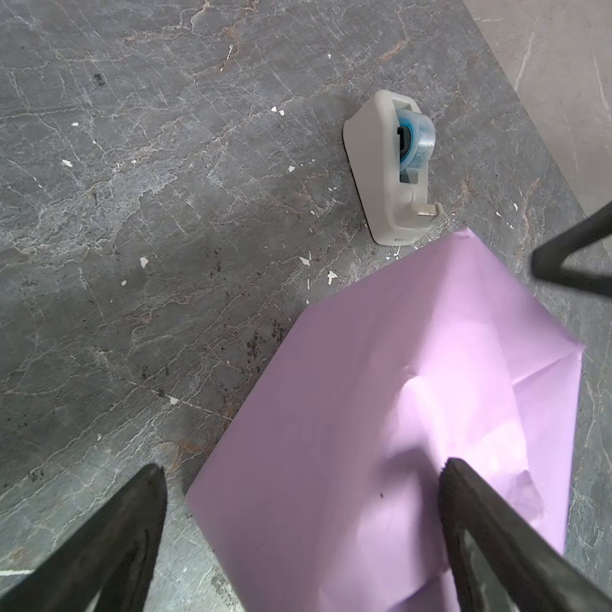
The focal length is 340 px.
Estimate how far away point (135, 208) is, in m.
0.211
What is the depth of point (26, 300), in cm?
17.2
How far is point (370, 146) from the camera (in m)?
0.291
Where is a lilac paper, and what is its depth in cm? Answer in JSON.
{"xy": [431, 366], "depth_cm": 10.2}
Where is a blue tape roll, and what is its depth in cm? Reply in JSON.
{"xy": [421, 128], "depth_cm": 27.2}
